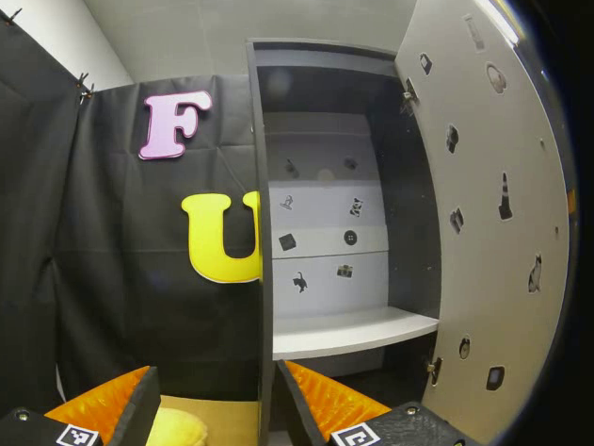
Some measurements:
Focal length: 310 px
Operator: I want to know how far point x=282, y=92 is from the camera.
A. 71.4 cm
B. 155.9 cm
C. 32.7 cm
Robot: A. 71.4 cm
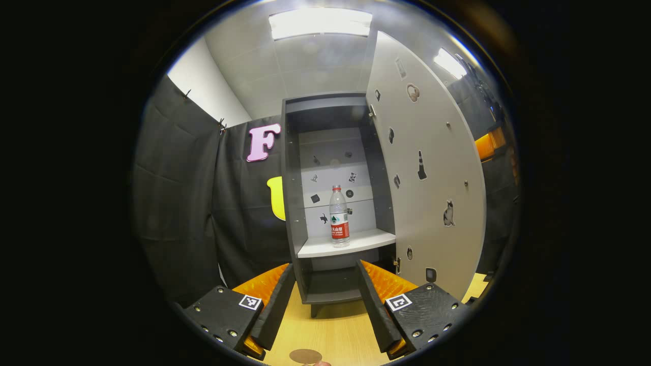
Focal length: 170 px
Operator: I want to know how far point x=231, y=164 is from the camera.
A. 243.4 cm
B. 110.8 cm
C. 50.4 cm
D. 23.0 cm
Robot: B. 110.8 cm
